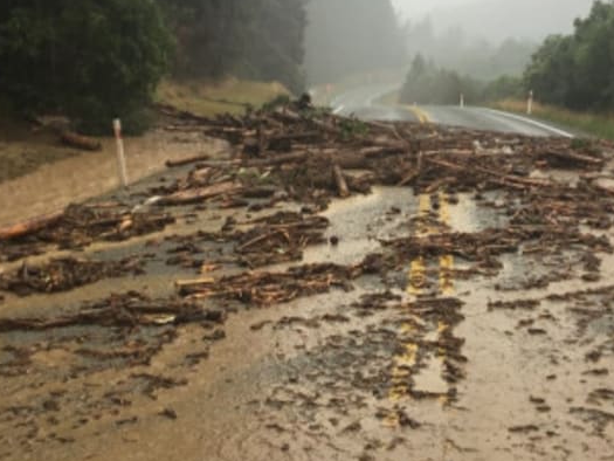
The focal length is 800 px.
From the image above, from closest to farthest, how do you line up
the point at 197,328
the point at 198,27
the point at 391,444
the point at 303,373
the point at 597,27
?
the point at 391,444 < the point at 303,373 < the point at 197,328 < the point at 597,27 < the point at 198,27

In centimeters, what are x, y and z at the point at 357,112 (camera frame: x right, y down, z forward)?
(201, -469, 3173)

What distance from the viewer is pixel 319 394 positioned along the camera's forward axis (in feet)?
16.6

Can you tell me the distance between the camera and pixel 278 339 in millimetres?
6040

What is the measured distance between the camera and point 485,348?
5707mm

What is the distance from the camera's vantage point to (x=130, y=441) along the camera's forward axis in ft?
15.0

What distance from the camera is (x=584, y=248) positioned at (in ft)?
27.8

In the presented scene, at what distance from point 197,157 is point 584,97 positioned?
78.8 ft

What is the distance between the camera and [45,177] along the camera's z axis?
44.6 ft

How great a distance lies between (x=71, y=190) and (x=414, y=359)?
28.4ft

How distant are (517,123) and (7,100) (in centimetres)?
1587

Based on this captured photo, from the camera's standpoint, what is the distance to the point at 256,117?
67.1 feet

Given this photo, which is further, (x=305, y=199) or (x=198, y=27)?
(x=198, y=27)

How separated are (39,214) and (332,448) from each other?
7.77 meters

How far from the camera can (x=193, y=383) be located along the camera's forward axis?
534 cm

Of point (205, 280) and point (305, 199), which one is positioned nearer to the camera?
point (205, 280)

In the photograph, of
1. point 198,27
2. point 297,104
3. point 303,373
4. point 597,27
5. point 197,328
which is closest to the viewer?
point 303,373

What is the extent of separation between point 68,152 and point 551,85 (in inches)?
1157

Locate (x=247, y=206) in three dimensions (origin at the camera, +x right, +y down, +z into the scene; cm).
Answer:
(-80, -34, 1118)

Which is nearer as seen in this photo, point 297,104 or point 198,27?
point 297,104

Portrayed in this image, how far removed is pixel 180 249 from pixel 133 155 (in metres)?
8.07

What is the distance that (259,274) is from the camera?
7.62 m

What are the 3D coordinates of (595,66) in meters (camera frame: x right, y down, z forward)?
(12.01, -6.81, 32.13)
